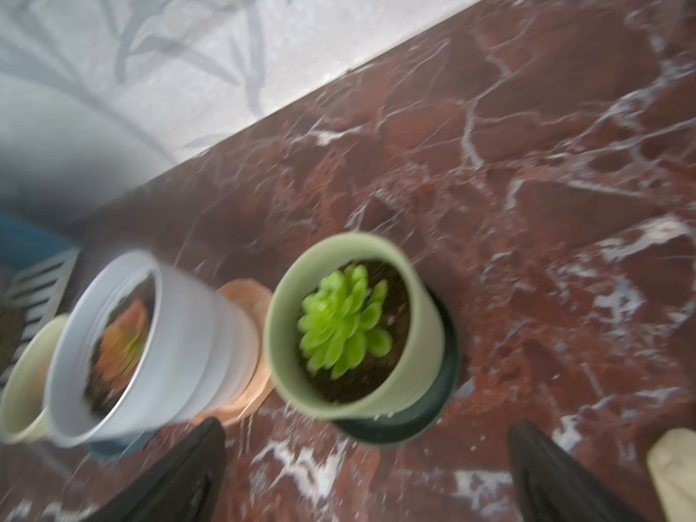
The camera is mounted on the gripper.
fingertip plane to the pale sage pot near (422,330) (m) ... 0.06
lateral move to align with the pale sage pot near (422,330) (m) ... right 0.03
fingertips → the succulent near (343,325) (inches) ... 3
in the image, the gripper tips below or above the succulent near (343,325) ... below
